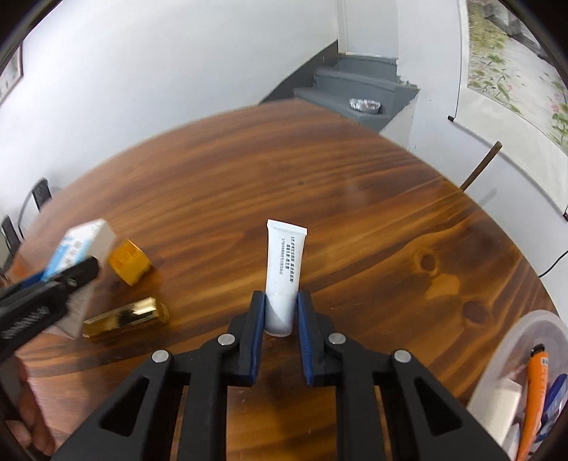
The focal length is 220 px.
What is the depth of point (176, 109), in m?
1.305
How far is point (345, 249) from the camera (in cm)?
17.5
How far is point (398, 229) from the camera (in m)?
0.183
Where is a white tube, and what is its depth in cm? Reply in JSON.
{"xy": [282, 273], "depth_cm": 12.1}
